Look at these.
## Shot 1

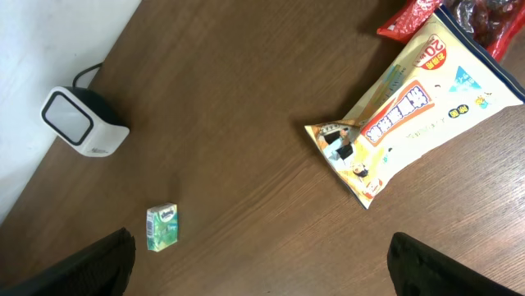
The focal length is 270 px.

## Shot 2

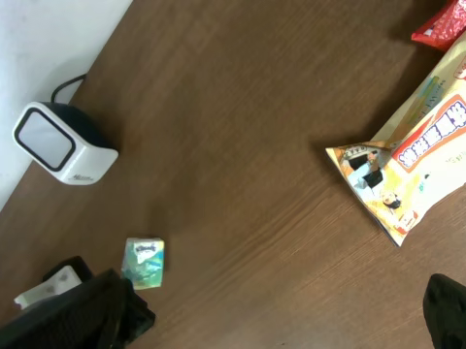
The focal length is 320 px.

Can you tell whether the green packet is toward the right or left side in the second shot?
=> Left.
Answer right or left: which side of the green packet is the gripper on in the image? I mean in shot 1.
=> Right.
